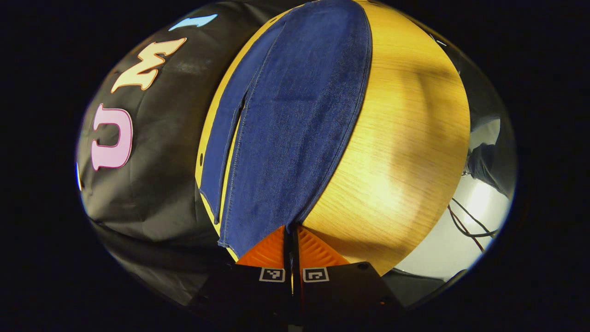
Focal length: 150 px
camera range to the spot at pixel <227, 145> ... 26.5 cm
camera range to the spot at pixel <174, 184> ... 51.8 cm
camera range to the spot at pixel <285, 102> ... 14.8 cm
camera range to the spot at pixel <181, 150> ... 51.8 cm
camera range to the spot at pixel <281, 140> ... 14.9 cm
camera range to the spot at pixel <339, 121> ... 10.5 cm
